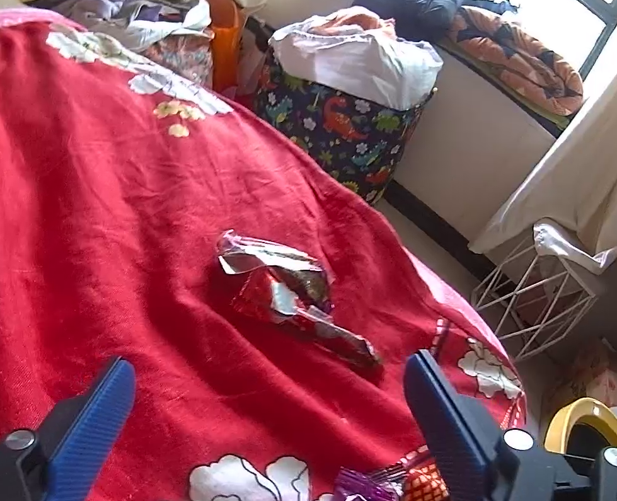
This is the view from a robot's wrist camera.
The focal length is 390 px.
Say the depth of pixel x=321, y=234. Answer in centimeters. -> Roughly 28.5 cm.
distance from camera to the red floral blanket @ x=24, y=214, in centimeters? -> Roughly 17.4 cm.
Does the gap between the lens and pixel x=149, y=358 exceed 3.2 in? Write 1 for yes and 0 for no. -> 1
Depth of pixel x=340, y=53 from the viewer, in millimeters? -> Roughly 925 mm.
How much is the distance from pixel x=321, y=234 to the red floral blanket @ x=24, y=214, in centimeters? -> Roughly 20.1 cm.
